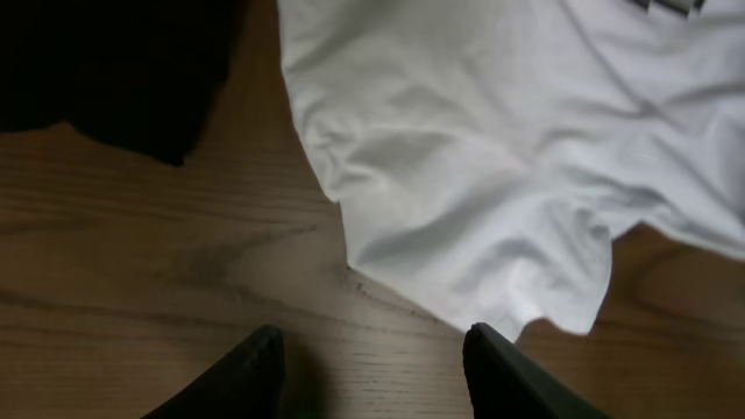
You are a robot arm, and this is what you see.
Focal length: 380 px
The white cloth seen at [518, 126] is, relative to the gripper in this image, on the right.
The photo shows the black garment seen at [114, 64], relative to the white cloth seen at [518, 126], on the left.
